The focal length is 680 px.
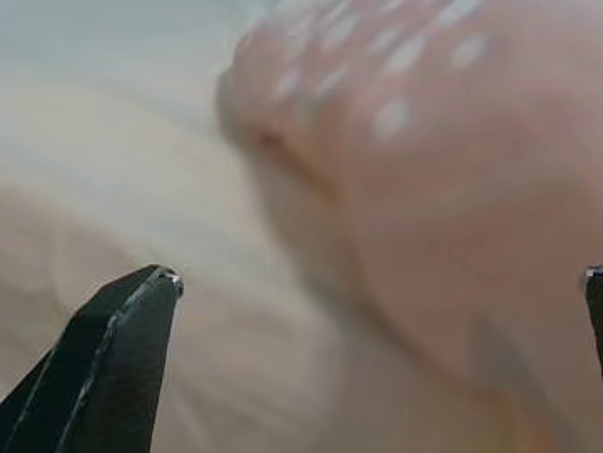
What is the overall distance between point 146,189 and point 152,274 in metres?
0.204

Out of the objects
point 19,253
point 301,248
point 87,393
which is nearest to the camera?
point 87,393

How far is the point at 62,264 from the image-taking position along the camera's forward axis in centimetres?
34.0

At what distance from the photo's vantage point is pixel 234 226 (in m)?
0.280

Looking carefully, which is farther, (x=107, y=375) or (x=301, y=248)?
(x=301, y=248)

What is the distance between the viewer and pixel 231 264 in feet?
0.926

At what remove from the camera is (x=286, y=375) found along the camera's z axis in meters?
0.274

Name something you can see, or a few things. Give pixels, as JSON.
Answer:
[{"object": "pillow", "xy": [550, 122]}]

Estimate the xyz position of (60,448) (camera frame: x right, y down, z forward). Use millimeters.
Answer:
(-25, 23, 71)

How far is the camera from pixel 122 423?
0.286 feet

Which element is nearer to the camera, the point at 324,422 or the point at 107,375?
the point at 107,375

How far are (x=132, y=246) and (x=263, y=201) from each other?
0.244 ft

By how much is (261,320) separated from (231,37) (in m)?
0.155

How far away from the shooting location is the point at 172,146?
29.9cm

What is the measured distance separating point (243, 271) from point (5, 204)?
0.149 meters

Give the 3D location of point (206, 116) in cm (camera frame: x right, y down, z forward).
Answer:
(-4.2, -4.9, 30.5)

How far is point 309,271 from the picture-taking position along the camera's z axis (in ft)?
0.859

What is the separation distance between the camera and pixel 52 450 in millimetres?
71
